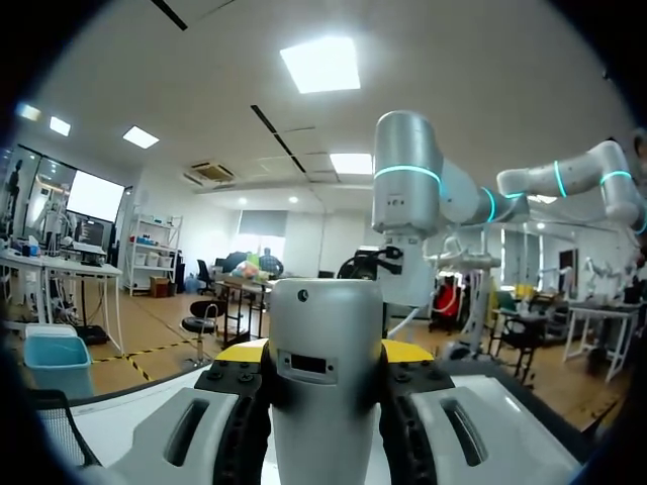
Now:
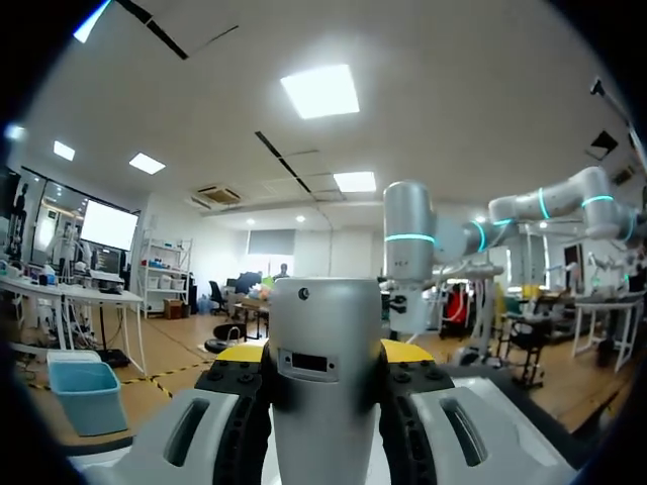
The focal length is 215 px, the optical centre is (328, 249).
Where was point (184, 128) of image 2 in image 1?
[179, 100]
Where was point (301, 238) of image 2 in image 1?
[294, 220]
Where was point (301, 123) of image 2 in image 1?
[299, 98]
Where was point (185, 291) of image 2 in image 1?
[172, 269]
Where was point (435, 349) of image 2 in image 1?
[423, 340]
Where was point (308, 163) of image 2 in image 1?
[304, 141]
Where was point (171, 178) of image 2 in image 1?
[164, 153]
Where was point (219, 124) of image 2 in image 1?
[215, 97]
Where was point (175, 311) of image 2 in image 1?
[161, 289]
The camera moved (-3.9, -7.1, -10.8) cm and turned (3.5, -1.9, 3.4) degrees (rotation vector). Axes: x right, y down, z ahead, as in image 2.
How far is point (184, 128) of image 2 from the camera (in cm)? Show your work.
Match in image 1: (179, 100)
Lens distortion: too large to triangulate
Depth by eye: about 181.5 cm
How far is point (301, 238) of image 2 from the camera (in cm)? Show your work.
Match in image 1: (294, 220)
Lens distortion: small
With the camera's turn undone = (294, 220) rotated by (-3.5, 1.9, -3.4) degrees = (300, 235)
Shift in y = 235 - 238 = -3 px, too small to triangulate
Depth by eye: about 526.3 cm
